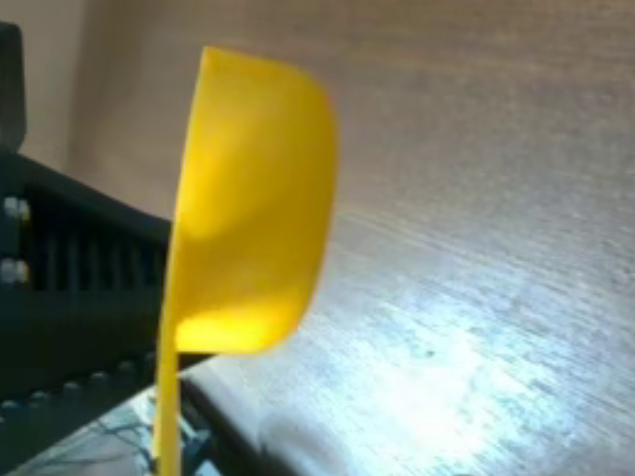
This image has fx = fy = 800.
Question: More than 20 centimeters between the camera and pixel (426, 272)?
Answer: Yes

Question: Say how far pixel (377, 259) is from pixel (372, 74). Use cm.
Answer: Roughly 8.3 centimeters

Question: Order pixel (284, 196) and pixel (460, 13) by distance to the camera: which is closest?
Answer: Pixel (284, 196)

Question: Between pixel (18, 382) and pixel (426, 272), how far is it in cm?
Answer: Roughly 20.2 centimeters

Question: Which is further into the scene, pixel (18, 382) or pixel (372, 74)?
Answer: Pixel (372, 74)

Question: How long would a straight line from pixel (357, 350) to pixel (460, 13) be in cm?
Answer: Roughly 14.9 centimeters

